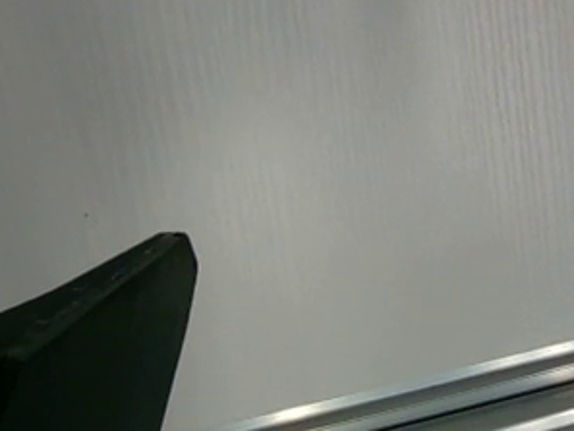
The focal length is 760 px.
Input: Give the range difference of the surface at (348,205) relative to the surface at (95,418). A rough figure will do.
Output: Around 24 centimetres
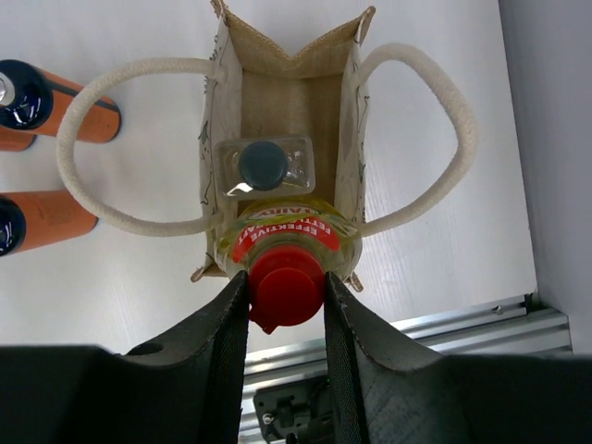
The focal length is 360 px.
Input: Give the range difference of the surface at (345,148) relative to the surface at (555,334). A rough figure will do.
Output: Around -9 centimetres
